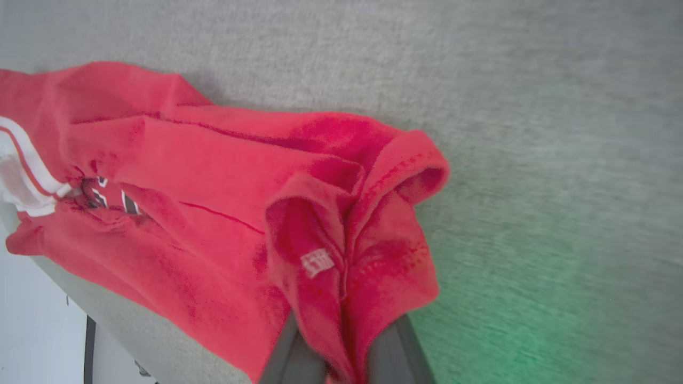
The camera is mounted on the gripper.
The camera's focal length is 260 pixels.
From the camera, how far is the spot at pixel (325,21)?
A. 6 cm B. 3 cm C. 24 cm D. 12 cm
D
farther from camera: the spot at pixel (284,42) than the spot at pixel (543,117)?
A. No B. Yes
B
Let me know the depth of the spot at pixel (78,130).
A. 9 cm B. 39 cm C. 24 cm D. 15 cm
D
